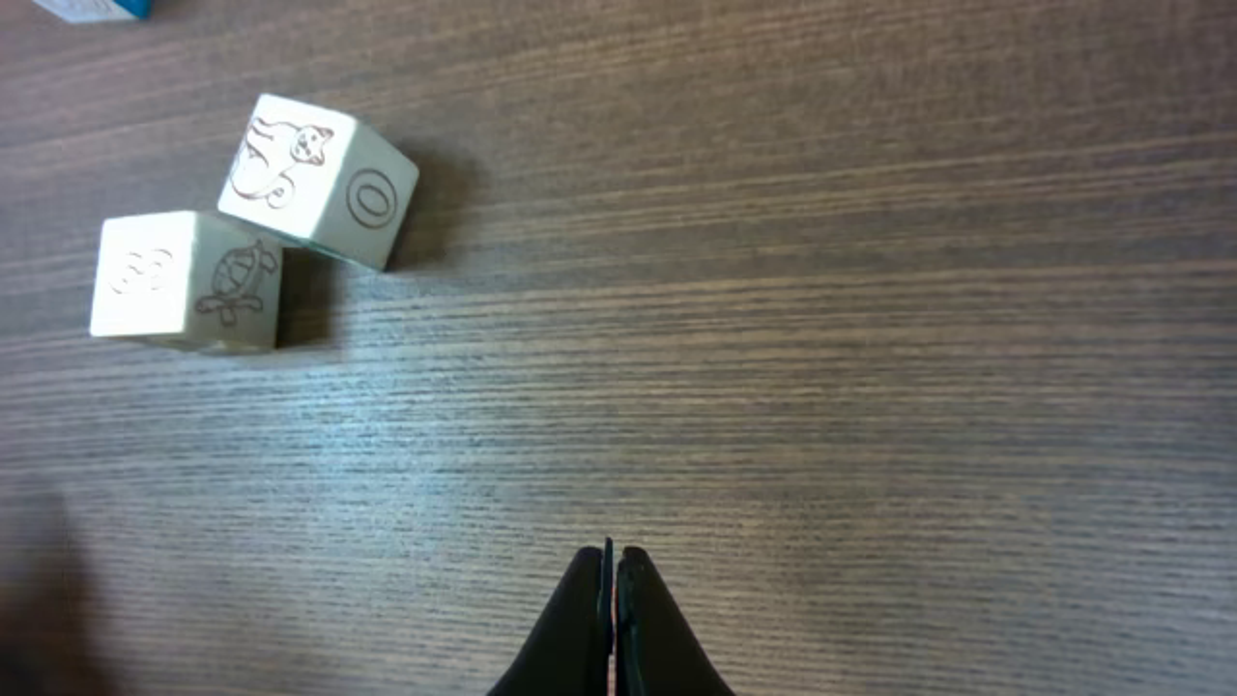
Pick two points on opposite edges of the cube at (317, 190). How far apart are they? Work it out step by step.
True size ≈ 3.2 cm
Edge pixels: (298, 242), (347, 114)
Size in pixels = √((347 - 298)² + (242 - 114)²) = 137 px
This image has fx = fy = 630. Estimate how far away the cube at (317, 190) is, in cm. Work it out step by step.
Depth = focal length × true size / size in pixels = 630 × 3.2 / 137 = 14.7 cm
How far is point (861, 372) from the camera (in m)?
0.138
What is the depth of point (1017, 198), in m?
0.136
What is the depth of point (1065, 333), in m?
0.130
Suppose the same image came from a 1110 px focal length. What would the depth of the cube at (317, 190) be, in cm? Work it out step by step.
Depth = focal length × true size / size in pixels = 1110 × 3.2 / 137 = 25.9 cm
